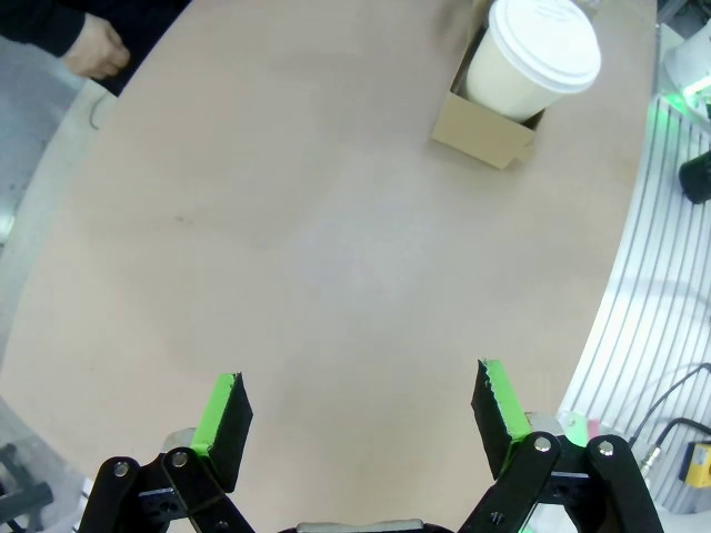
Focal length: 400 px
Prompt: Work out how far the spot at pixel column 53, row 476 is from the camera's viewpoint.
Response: ~1196 mm

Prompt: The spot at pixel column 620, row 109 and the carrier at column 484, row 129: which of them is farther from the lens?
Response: the spot at pixel column 620, row 109

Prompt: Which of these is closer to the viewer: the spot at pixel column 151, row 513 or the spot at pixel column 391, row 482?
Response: the spot at pixel column 151, row 513

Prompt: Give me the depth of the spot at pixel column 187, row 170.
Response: ~397 mm

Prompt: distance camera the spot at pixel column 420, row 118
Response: ~403 mm

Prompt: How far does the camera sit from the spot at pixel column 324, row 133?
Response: ~401 mm

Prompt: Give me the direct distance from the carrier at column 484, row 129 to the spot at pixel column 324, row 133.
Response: ~162 mm

